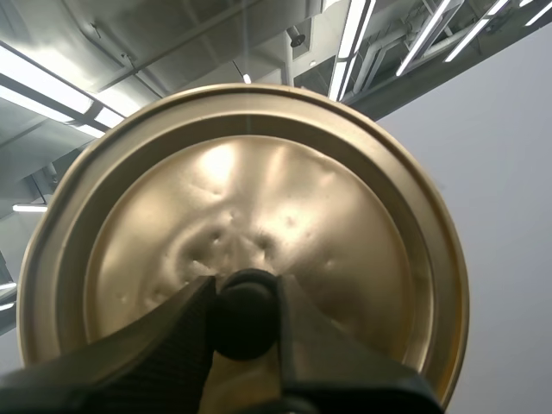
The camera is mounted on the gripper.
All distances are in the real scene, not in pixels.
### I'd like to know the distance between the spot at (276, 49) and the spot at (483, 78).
2.299 m.

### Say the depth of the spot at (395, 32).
3.119 m.

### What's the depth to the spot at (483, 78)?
0.432 m.

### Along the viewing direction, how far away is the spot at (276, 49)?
2.493 m.

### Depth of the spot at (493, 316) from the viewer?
0.402 m.

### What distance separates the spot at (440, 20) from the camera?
2.538 m.

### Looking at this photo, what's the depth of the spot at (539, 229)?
0.406 m.

